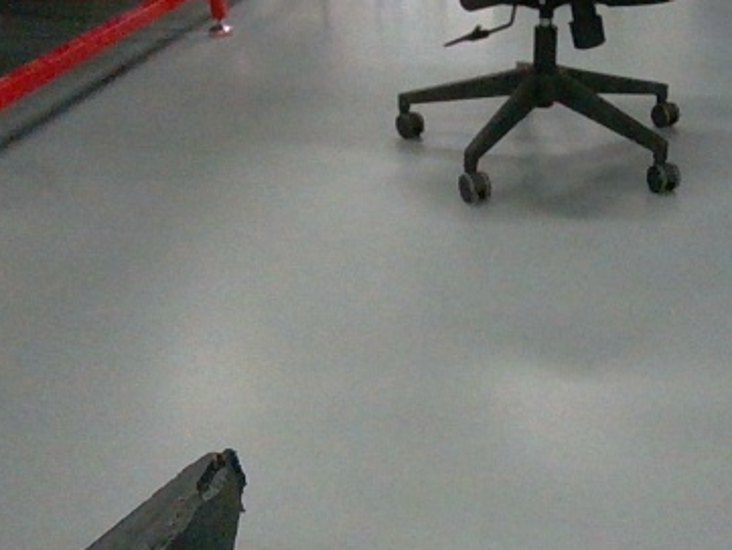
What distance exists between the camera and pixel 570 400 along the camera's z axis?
100.4cm

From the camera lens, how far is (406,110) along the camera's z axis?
6.066 ft

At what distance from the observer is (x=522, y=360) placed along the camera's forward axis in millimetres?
1088

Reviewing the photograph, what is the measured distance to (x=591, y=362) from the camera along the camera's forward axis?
42.11 inches

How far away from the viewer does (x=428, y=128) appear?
1.898 metres

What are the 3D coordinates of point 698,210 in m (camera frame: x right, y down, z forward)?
(0.619, -0.122, 1.448)

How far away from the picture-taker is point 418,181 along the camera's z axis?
1.637 meters

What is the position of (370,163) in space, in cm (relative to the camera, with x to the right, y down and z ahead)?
(1.2, -23.5, 173.9)

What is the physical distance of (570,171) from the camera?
5.371ft

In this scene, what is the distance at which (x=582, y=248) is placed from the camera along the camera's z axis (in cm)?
135.1

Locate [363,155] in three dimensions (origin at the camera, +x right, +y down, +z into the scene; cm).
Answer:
(-0.1, -25.7, 177.6)

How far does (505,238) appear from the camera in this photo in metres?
1.400
